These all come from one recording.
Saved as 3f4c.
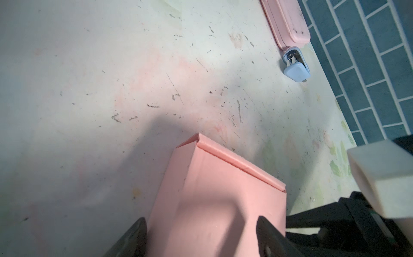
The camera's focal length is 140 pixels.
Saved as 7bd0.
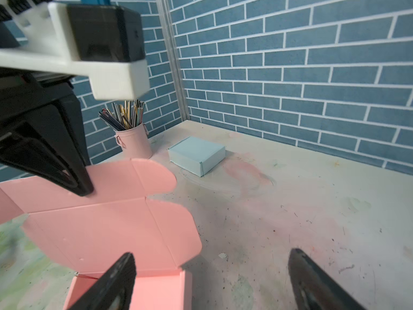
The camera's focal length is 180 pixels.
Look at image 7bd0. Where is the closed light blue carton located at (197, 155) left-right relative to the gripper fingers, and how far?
1.2 inches to the left
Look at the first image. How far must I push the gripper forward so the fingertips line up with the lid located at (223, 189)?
0.5 inches
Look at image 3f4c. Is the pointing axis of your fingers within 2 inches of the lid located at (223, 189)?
yes
